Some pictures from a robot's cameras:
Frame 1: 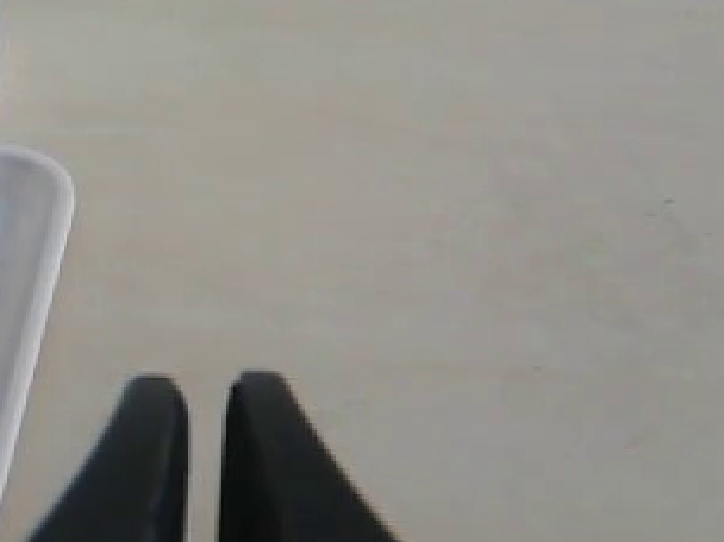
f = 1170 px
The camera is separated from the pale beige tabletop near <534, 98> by 20 in.
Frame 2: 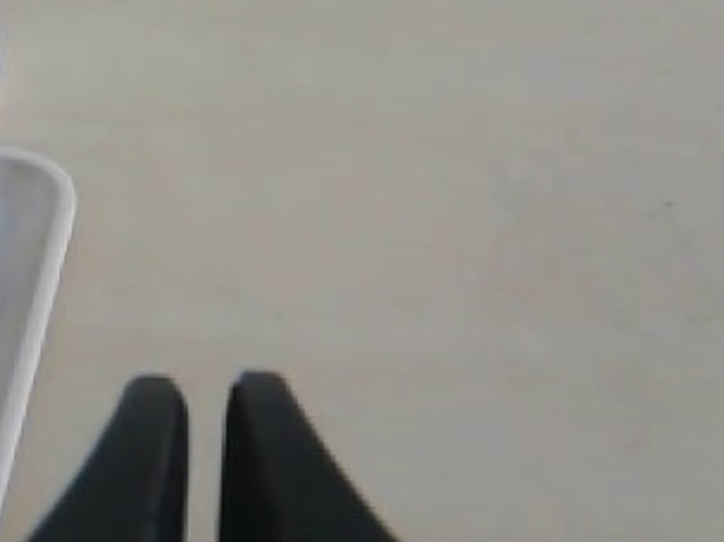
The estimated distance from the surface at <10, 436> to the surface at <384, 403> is 4 in.
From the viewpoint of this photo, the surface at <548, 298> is 16 in away.
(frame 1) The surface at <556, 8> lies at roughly 22 in from the camera.
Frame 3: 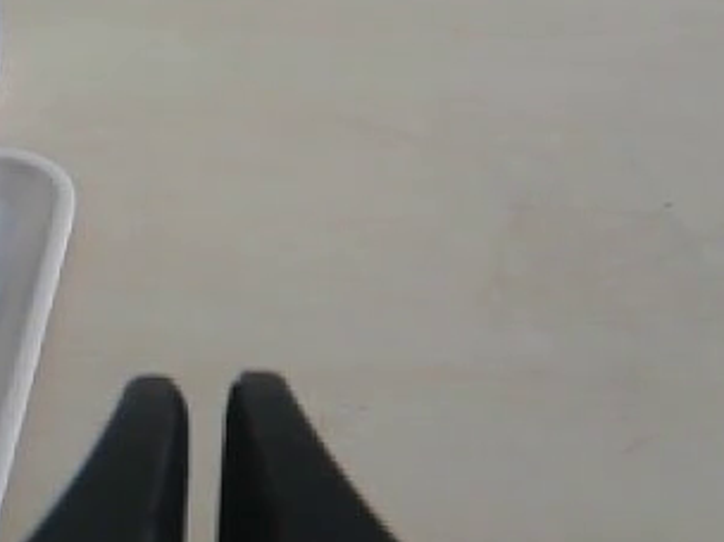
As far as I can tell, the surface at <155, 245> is 16 in from the camera.
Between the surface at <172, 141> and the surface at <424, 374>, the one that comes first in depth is the surface at <424, 374>.
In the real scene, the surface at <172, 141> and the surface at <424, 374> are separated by 6 in, point to point.
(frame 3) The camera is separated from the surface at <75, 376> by 14 in.
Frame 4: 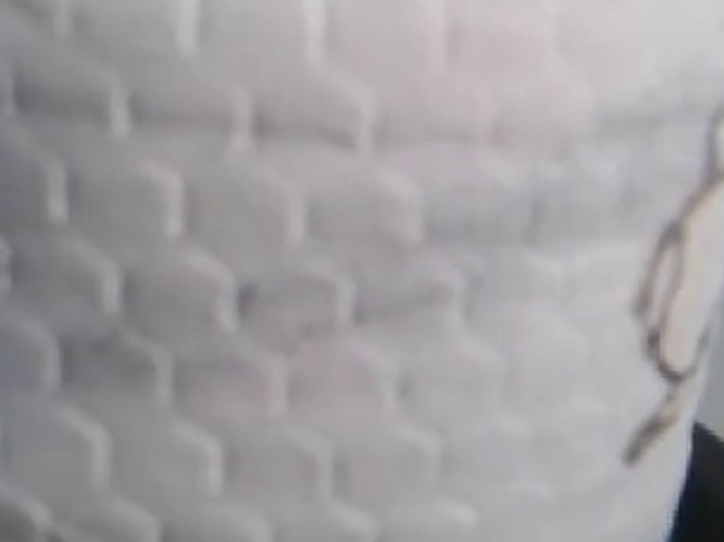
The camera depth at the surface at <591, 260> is 3 in.
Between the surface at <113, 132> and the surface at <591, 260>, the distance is 1 in.
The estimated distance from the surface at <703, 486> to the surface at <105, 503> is 2 in.
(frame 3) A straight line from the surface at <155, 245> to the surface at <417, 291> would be 4 in long.
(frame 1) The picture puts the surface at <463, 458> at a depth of 14 in.
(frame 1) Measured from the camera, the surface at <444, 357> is 15 in away.
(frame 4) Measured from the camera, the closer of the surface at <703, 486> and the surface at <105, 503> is the surface at <105, 503>.
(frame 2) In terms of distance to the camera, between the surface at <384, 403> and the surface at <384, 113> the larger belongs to the surface at <384, 113>.
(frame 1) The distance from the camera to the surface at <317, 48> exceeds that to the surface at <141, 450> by 16 in.
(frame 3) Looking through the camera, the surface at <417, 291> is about 16 in away.
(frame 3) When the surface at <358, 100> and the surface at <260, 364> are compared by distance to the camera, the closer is the surface at <260, 364>.
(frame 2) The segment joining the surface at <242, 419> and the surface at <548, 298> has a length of 12 in.
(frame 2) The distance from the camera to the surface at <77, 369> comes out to 14 in.
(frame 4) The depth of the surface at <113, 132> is 2 in.
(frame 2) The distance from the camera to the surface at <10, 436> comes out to 13 in.
